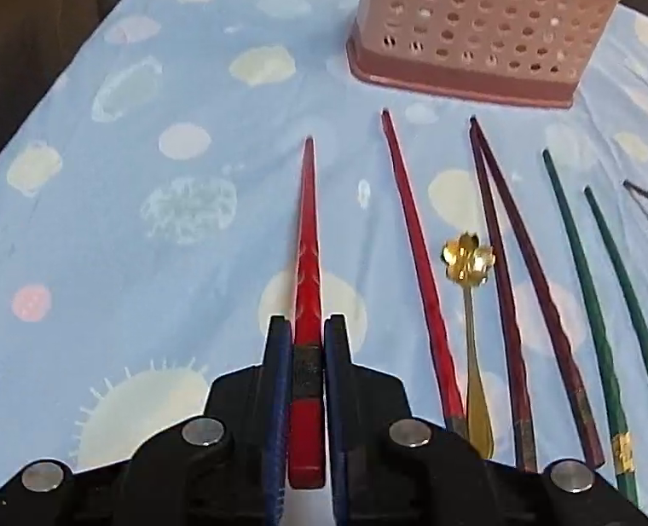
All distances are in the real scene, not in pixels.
Prompt: How far would I have to move to get from pixel <395, 313> to pixel <580, 347> in a straight line? Answer in a sentence.
Response: The distance from pixel <395, 313> to pixel <580, 347> is 101 millimeters.

Prompt: Depth estimate for pixel <570, 181>, please. Answer in a sentence.
Response: The range from the camera to pixel <570, 181> is 324 millimeters.

Prompt: Given pixel <24, 242> and pixel <370, 55>, return the one farther from the camera. Answer in a sentence.
Response: As for pixel <24, 242> and pixel <370, 55>, the farther away is pixel <370, 55>.

Prompt: Is it pixel <587, 481> or pixel <580, 347> that's farther from the camera? Answer in a sentence.
Response: Of the two, pixel <587, 481> and pixel <580, 347>, the farther is pixel <580, 347>.

Prompt: What's the depth of pixel <395, 313> in this frame? Answer in a sentence.
Response: Pixel <395, 313> appears at a camera distance of 247 millimeters.

